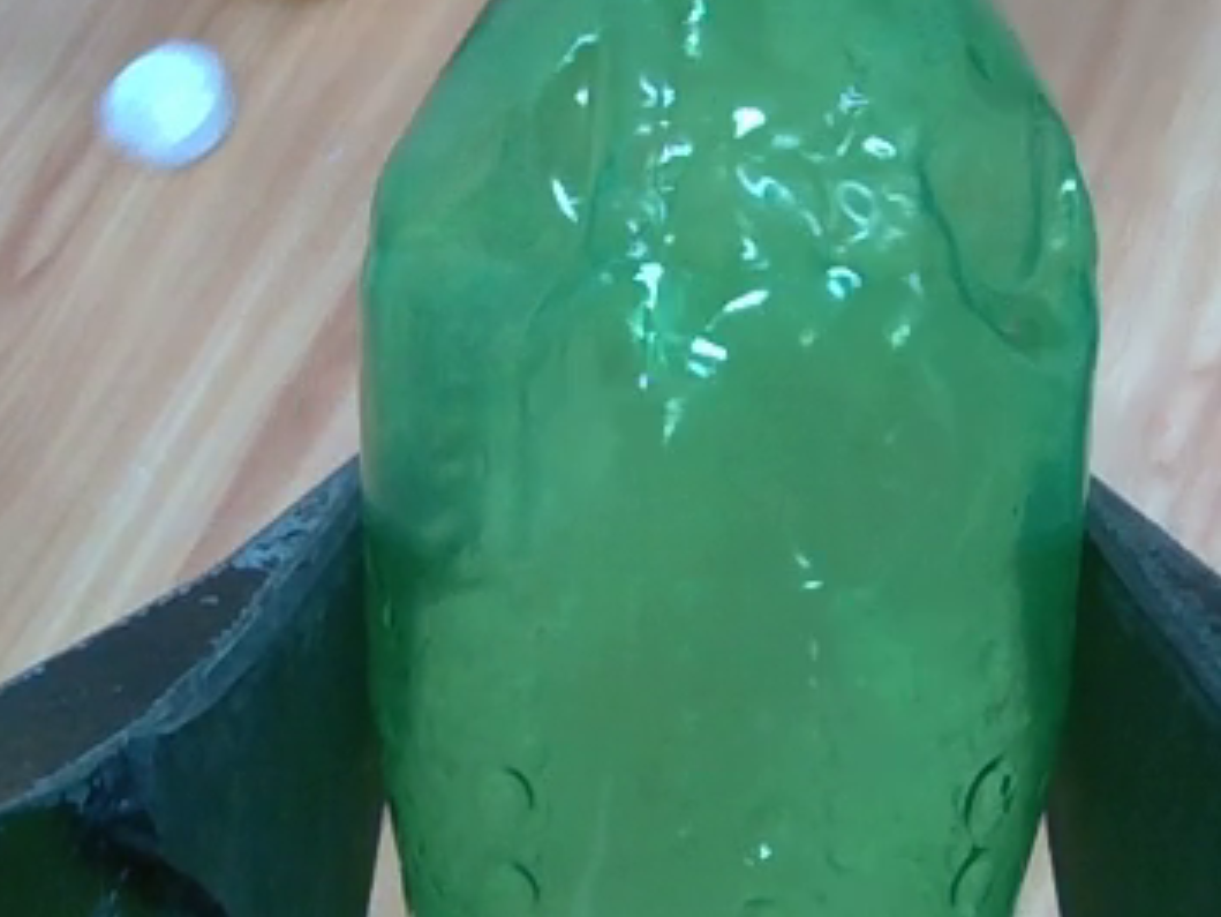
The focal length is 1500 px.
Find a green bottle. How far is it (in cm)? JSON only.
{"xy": [731, 299], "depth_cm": 9.9}
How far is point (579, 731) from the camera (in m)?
0.101
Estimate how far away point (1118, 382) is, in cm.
34.3
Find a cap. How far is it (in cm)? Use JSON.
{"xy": [171, 109], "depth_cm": 39.2}
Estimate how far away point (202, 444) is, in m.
0.362
